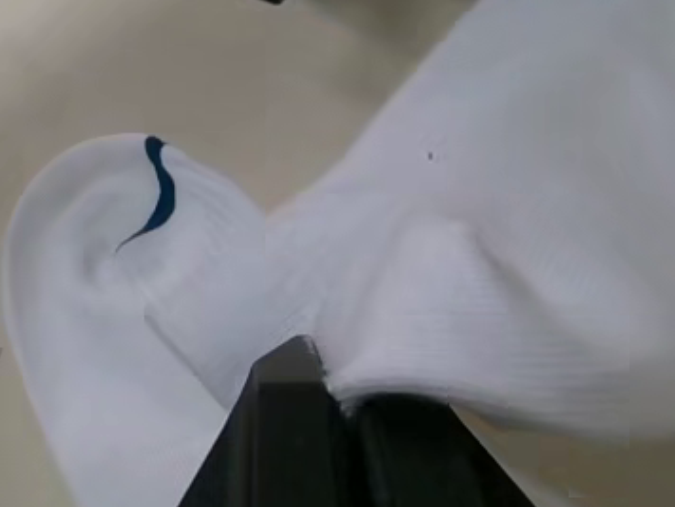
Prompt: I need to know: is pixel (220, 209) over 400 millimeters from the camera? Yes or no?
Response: No.

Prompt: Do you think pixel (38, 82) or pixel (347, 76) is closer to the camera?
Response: pixel (347, 76)

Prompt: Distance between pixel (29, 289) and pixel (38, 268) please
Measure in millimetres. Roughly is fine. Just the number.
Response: 7

